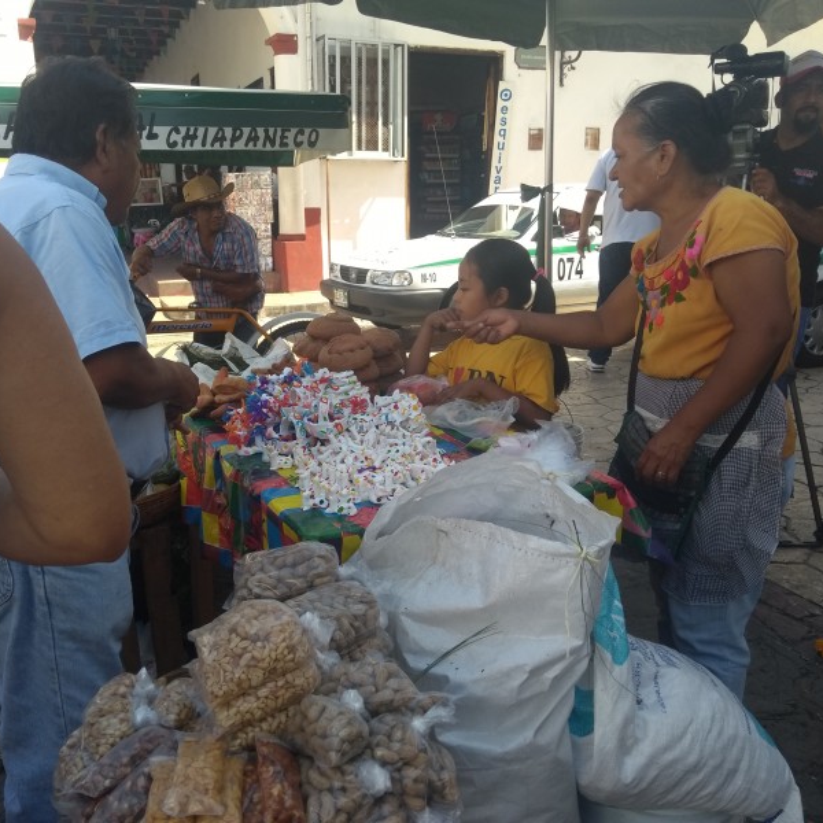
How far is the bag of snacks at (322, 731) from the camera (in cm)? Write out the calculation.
Opposite edges: (295, 708), (363, 753)
Physical span ~ 10.9 cm
Span in pixels = sqrt((363 - 295)**2 + (753 - 708)**2) = 82 px
Focal length ~ 790 px
Depth = focal length * physical span / span in pixels = 790 * 10.9 / 82 = 105.0 cm
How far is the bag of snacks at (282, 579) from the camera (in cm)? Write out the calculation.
Opposite edges: (233, 584), (339, 562)
Physical span ~ 19.3 cm
Span in pixels = sqrt((339 - 233)**2 + (584 - 562)**2) = 108 px
Depth = focal length * physical span / span in pixels = 790 * 19.3 / 108 = 141.2 cm
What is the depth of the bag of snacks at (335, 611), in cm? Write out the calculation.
Opposite edges: (310, 589), (362, 644)
Physical span ~ 12.3 cm
Span in pixels = sqrt((362 - 310)**2 + (644 - 589)**2) = 76 px
Depth = focal length * physical span / span in pixels = 790 * 12.3 / 76 = 127.9 cm
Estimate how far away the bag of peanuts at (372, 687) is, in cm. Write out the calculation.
Opposite edges: (329, 668), (415, 704)
Physical span ~ 13.8 cm
Span in pixels = sqrt((415 - 329)**2 + (704 - 668)**2) = 93 px
Depth = focal length * physical span / span in pixels = 790 * 13.8 / 93 = 117.2 cm
